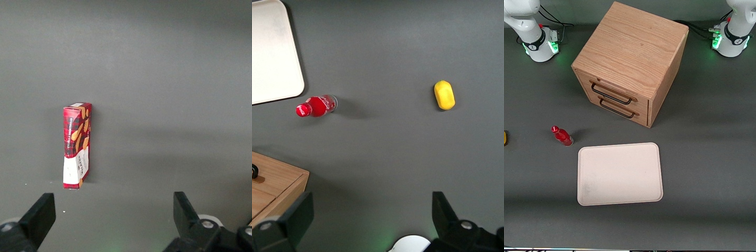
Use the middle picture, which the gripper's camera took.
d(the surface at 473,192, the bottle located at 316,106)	541 millimeters
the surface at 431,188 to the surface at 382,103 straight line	313 millimeters
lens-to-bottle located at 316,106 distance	475 millimeters
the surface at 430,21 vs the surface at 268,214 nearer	the surface at 268,214
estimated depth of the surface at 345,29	564 millimeters
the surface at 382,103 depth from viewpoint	597 millimeters
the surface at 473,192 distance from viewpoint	635 millimeters
